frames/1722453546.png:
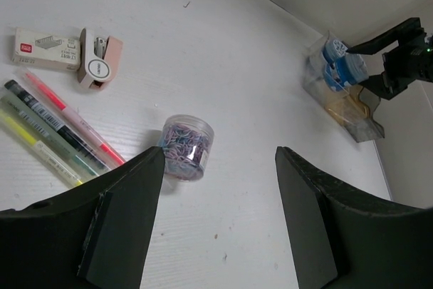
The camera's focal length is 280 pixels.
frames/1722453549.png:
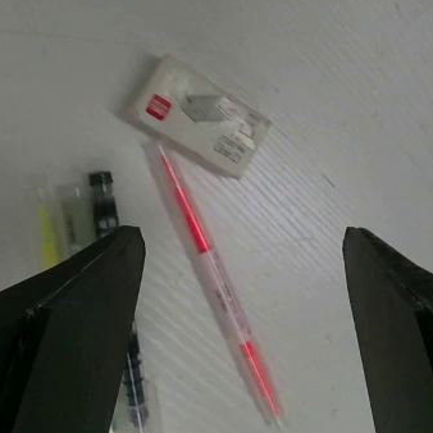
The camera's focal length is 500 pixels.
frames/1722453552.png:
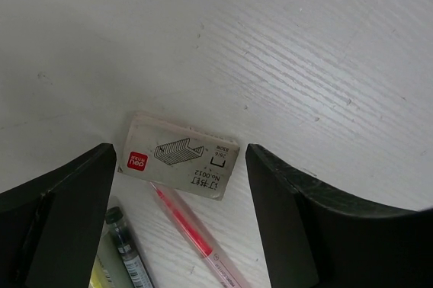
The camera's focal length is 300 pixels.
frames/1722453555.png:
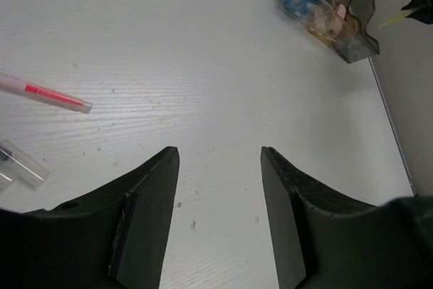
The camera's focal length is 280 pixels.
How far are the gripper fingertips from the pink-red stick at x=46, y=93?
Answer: Right now, the pink-red stick at x=46, y=93 is 182 millimeters from the gripper tips.
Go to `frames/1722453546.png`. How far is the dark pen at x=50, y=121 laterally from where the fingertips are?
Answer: The sideways correction needed to align the end effector with the dark pen at x=50, y=121 is 156 millimeters left.
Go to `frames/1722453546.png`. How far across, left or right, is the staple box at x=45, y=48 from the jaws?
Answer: Relative to the jaws, the side-to-side position of the staple box at x=45, y=48 is 169 millimeters left.
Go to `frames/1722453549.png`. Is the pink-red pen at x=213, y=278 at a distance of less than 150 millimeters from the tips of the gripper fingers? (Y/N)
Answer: Y
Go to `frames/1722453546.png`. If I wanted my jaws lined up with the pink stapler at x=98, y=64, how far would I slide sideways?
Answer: With respect to the gripper tips, the lateral displacement of the pink stapler at x=98, y=64 is 126 millimeters left.
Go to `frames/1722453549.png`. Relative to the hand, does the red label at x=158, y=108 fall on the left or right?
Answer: Compared with the jaws, the red label at x=158, y=108 is off to the left.
